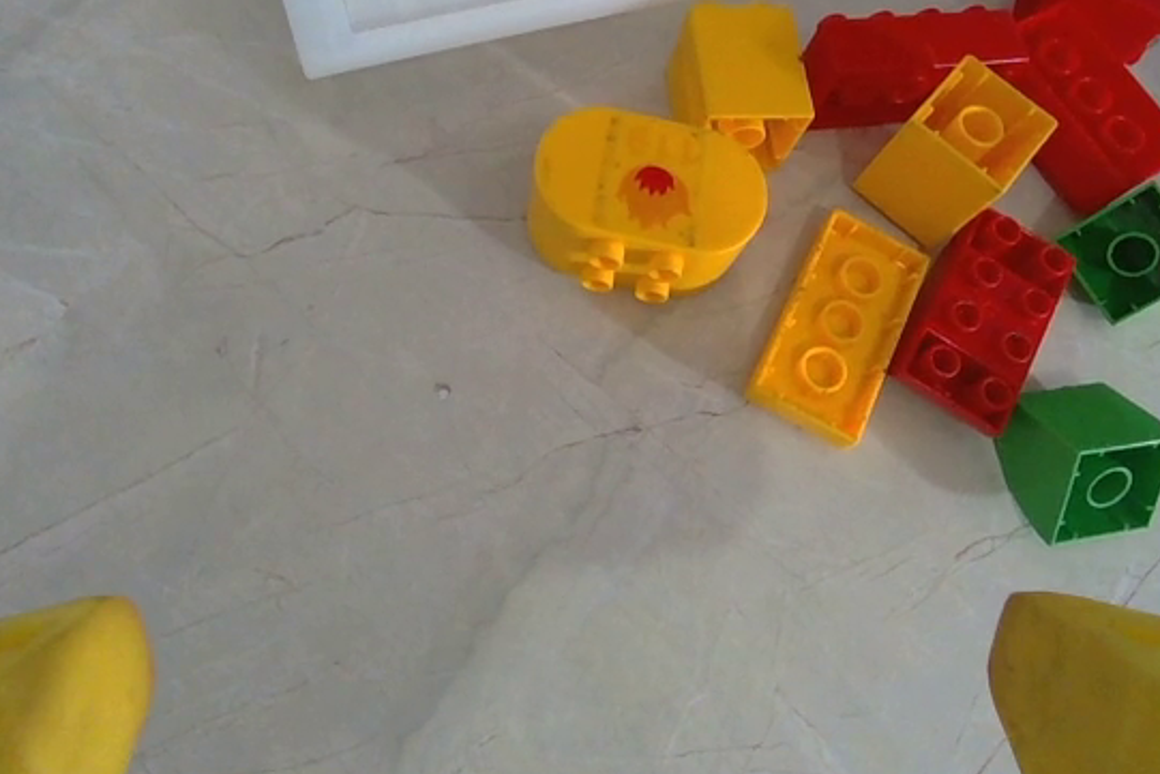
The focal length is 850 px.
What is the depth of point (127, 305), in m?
0.228
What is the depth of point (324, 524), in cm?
21.6
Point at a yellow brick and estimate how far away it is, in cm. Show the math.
Pixel: (820, 374)
Edges: (787, 302), (894, 352)
Apparent size = √((894 - 787)² + (352 - 302)²) = 118 px
Physical size ≈ 3.3 cm
Distance from the camera = focal length × physical size / apparent size = 850 × 3.3 / 118 = 23.8 cm
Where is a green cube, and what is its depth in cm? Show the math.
Pixel: (1086, 459)
Edges: (1077, 385), (1105, 535)
Apparent size = √((1105 - 1077)² + (535 - 385)²) = 153 px
Physical size ≈ 4.1 cm
Distance from the camera = focal length × physical size / apparent size = 850 × 4.1 / 153 = 22.8 cm
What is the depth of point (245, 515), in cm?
21.4
